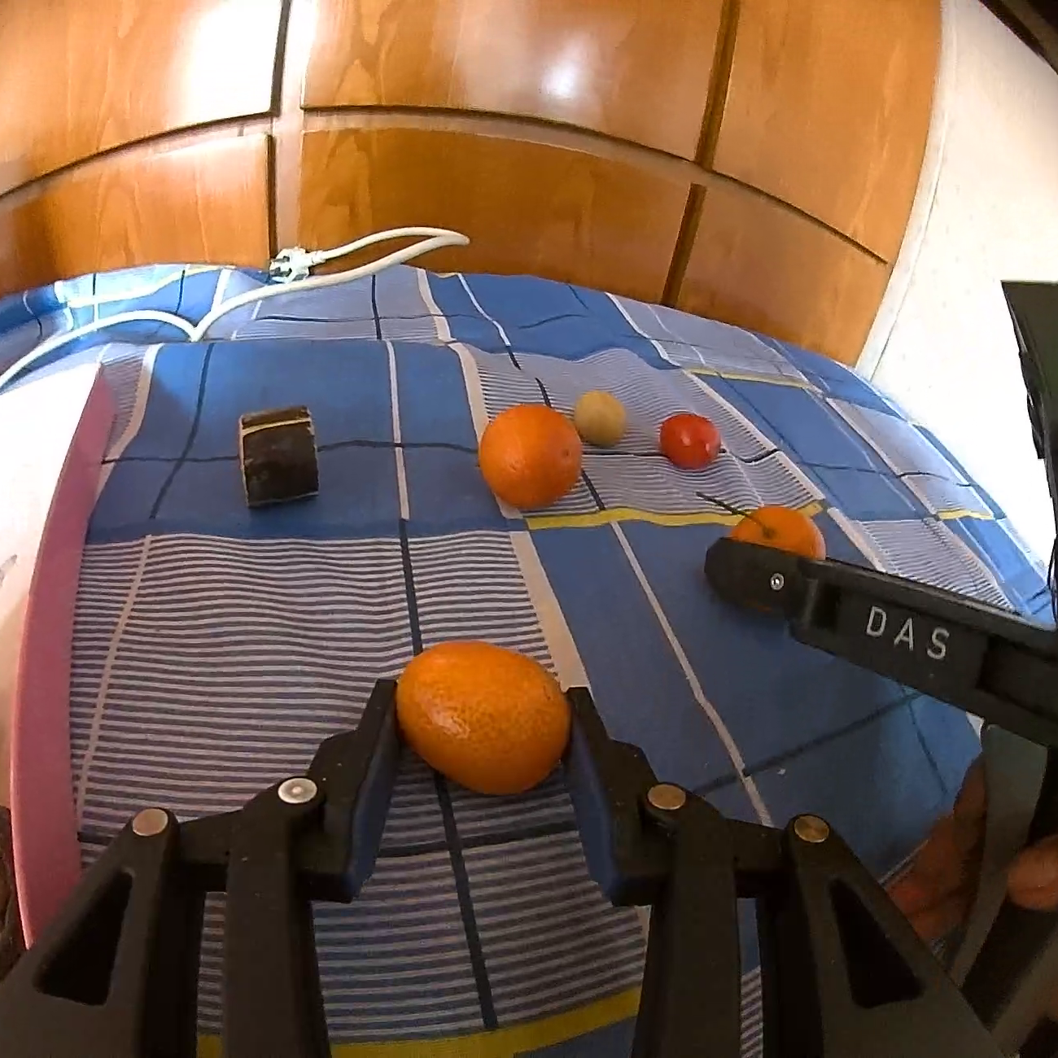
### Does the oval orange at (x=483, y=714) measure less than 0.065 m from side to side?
Yes.

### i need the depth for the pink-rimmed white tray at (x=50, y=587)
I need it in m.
0.102 m.

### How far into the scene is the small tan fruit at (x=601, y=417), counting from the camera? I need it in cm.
22.1 cm.

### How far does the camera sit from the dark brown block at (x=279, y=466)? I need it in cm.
15.5 cm.

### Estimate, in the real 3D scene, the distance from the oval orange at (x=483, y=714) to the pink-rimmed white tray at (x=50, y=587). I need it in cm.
12.4 cm.

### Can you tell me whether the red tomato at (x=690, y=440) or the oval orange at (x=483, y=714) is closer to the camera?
The oval orange.

